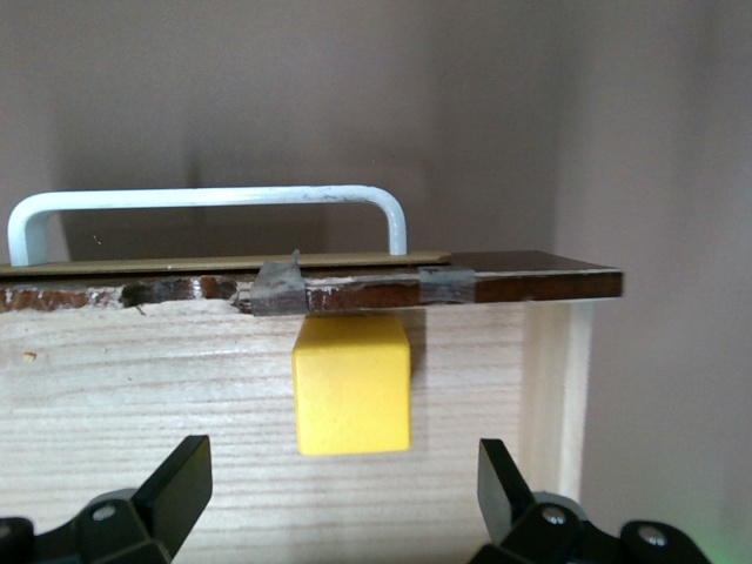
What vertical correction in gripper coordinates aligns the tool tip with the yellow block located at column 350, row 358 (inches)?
up: 1.0

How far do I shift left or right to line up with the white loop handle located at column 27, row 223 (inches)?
left: 5.3

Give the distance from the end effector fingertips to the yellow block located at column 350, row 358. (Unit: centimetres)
3.8

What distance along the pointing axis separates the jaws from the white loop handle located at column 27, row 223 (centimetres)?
3.5

